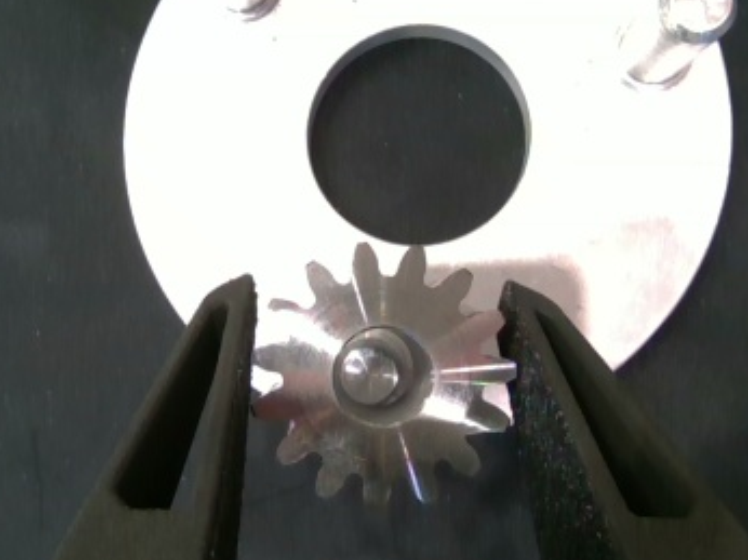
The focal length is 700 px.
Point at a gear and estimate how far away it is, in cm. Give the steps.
Location: (388, 370)
Opposite edges: (385, 277), (385, 500)
Size in the image = 500 − 277 = 223 px
True size ≈ 3.6 cm
Depth = focal length × true size ÷ size in the image = 700 × 3.6 ÷ 223 = 11.3 cm
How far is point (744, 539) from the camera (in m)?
0.074
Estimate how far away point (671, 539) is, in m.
0.074
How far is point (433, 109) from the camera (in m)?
0.165
